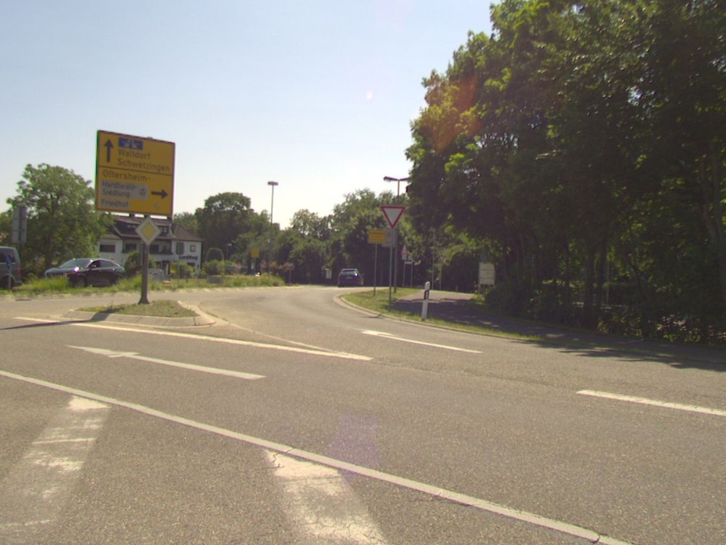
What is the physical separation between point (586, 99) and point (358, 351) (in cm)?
1088

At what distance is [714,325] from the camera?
721 inches

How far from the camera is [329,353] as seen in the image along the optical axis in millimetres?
9742

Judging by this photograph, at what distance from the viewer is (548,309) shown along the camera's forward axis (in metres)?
23.5

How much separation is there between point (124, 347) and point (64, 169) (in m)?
59.2

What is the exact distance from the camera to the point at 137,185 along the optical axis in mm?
17399

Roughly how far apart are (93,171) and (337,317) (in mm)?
7081

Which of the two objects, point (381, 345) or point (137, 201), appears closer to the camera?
point (381, 345)

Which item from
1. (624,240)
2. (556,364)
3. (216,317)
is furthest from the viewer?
(624,240)

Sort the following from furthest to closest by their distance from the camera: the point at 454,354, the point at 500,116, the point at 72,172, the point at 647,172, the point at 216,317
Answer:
the point at 72,172
the point at 500,116
the point at 647,172
the point at 216,317
the point at 454,354

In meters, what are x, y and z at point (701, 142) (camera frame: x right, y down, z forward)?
(8.25, -3.09, 16.96)

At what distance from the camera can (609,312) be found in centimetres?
2083

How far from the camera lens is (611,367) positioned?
31.1 ft

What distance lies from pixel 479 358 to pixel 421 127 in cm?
2159

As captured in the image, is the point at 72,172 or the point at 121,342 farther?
the point at 72,172

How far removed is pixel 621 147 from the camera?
1830 cm

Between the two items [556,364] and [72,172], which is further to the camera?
[72,172]

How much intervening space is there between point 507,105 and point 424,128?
8069 millimetres

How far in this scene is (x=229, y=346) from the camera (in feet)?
34.9

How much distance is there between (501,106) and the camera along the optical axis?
76.6 feet

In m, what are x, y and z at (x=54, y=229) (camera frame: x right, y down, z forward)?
(-27.38, -3.68, 58.23)

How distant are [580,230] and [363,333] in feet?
41.9

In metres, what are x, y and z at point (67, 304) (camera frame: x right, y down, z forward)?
(-9.01, 0.94, 20.10)
